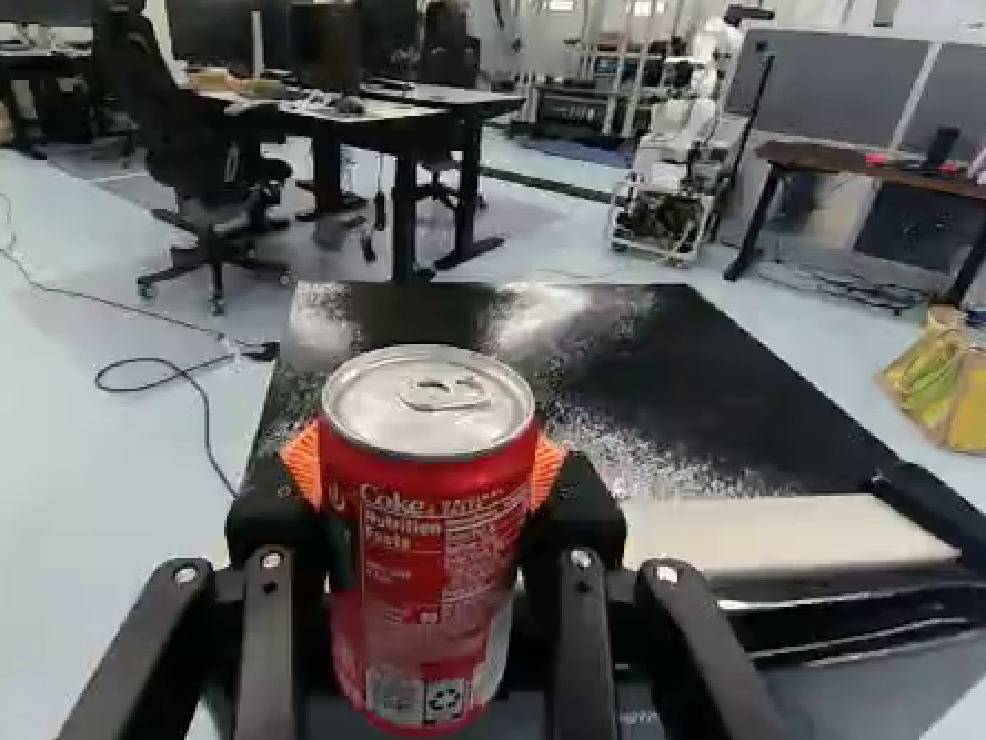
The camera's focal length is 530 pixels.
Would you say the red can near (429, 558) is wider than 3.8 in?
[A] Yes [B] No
B

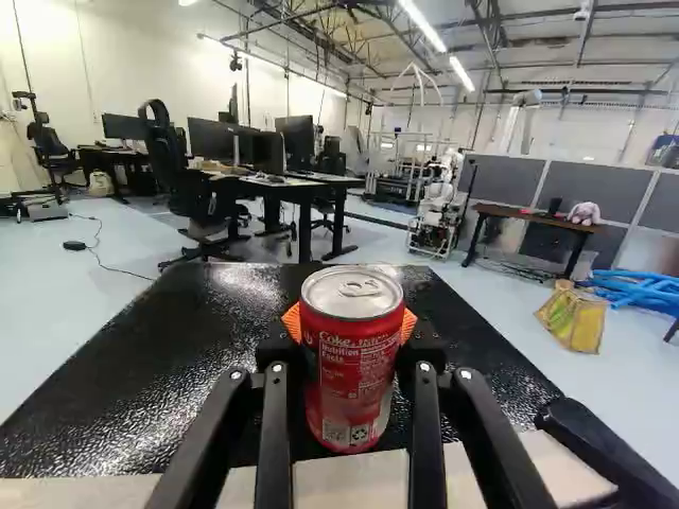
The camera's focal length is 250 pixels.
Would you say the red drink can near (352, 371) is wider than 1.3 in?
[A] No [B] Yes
B

